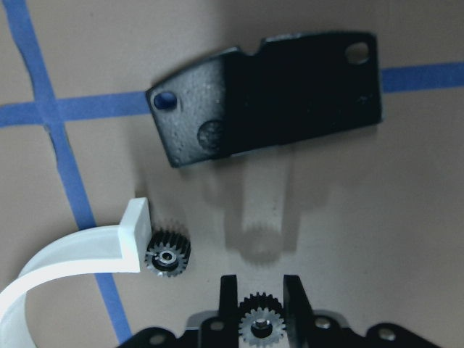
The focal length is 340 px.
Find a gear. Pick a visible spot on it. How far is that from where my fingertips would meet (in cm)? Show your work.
Where the fingertips would meet: pixel (260, 295), depth ≈ 16.0 cm
Gear: pixel (168, 250), depth ≈ 16.3 cm
Ahead = object depth − fingertip depth = 16.3 − 16.0 = 0.3 cm
Right of the fingertips ≈ -4.4 cm
Down from the fingertips ≈ -2.1 cm
Total distance = √(ahead² + right² + down²) = √(0.3² + (-4.4)² + (-2.1)²) = 4.9 cm
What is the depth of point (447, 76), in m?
0.134
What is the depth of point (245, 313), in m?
0.145
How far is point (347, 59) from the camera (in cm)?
12.4
